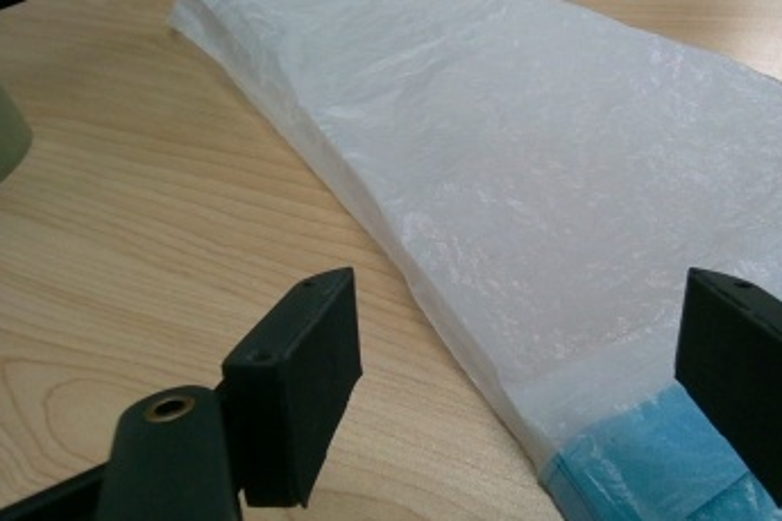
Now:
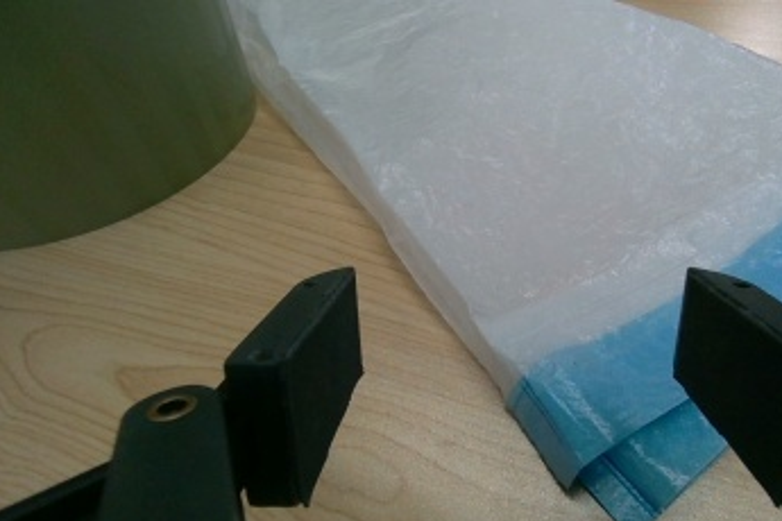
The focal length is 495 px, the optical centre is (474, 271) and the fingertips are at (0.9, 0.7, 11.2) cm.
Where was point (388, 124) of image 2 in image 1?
[410, 166]
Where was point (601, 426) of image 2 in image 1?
[644, 515]
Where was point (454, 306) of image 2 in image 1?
[483, 371]
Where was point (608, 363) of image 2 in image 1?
[648, 437]
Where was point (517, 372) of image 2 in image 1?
[552, 449]
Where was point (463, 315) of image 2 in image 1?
[493, 382]
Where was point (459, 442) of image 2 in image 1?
[488, 519]
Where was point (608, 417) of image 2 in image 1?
[651, 505]
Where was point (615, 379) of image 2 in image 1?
[656, 457]
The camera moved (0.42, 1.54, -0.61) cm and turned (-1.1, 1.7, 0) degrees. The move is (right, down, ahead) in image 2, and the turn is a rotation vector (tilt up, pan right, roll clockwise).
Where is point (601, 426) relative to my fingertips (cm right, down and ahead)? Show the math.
Same point in image 1: (644, 515)
Lens distortion: small
Corrected for the turn = (644, 515) rotated by (1.1, -1.7, 0) degrees = (626, 501)
Disparity in y = 501 - 426 = 75 px
Pixels from centre = 501 - 271 = 230 px
Depth = (focal length · move down - pixels from centre · move ahead) / disparity = (495 · 1.54 - 230 · (-0.61)) / 75 = (762.3 - (-140.3)) / 75 = 902.6 / 75 = 12.0 cm
Right of the camera = (x - centre x) · depth / focal length = (601 - 474) · 12.0 / 495 = 3.1 cm
Down from the camera = (y - centre y) · depth / focal length = (426 - 271) · 12.0 / 495 = 3.8 cm
From the fingertips = (right, down, depth) - fingertips = (3.1, 3.8, 12.0) - (0.9, 0.7, 11.2) = (2.2, 3.1, 0.8) cm
Would closing now pinch that exact spot? no
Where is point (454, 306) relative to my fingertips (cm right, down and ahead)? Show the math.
Same point in image 1: (483, 371)
Lens distortion: small
Corrected for the turn = (483, 371) rotated by (1.1, -1.7, 0) degrees = (468, 361)
Disparity in y = 361 - 306 = 55 px
Pixels from centre = 361 - 271 = 90 px
Depth = (focal length · move down - pixels from centre · move ahead) / disparity = (495 · 1.54 - 90 · (-0.61)) / 55 = (762.3 - (-54.9)) / 55 = 817.2 / 55 = 14.9 cm
Right of the camera = (x - centre x) · depth / focal length = (454 - 474) · 14.9 / 495 = -0.6 cm
Down from the camera = (y - centre y) · depth / focal length = (306 - 271) · 14.9 / 495 = 1.1 cm
From the fingertips = (right, down, depth) - fingertips = (-0.6, 1.1, 14.9) - (0.9, 0.7, 11.2) = (-1.5, 0.4, 3.7) cm
Would closing now pinch that exact spot? no
